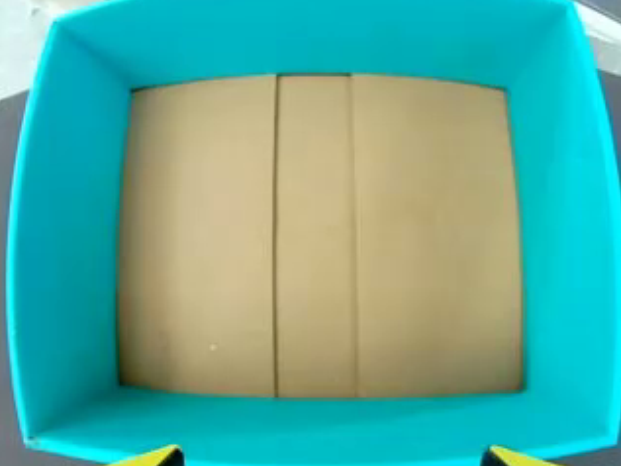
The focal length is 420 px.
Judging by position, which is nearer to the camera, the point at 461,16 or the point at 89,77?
the point at 461,16

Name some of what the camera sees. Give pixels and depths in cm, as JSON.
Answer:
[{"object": "empty teal shoebox", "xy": [65, 210], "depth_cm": 27.0}]

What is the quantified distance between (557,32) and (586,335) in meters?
0.22

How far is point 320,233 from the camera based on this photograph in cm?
33.6

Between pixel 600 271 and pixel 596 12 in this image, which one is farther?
pixel 596 12

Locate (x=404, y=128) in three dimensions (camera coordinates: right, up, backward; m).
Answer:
(0.079, 0.092, -0.345)

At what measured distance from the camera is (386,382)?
0.31 meters

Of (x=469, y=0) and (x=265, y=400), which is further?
(x=265, y=400)

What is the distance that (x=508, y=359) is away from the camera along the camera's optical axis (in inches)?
12.20

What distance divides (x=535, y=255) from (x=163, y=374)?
1.074 feet

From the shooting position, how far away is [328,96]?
35.3 centimetres

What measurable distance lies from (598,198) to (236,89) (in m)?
0.30

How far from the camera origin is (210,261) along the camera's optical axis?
1.107 feet

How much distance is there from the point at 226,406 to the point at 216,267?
11.3 cm

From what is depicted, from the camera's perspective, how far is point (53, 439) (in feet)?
0.64

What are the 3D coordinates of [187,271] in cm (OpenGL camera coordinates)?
(-10.4, -3.0, -33.8)

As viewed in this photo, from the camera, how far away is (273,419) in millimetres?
262

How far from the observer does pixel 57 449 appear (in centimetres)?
19.2
